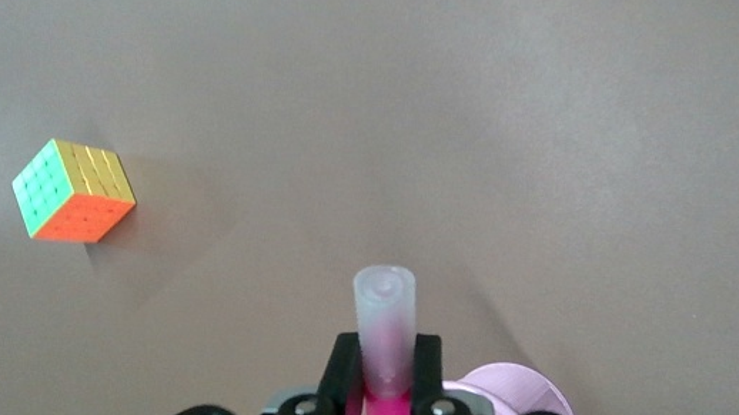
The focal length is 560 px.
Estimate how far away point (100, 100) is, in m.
0.527
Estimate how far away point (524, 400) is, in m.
0.313
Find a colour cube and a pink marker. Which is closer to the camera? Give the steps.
Colour cube: at (72, 191), depth ≈ 43.4 cm
Pink marker: at (385, 332), depth ≈ 14.3 cm
Comparison: 14.3 < 43.4
Closer to the camera: pink marker
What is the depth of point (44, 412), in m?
0.491
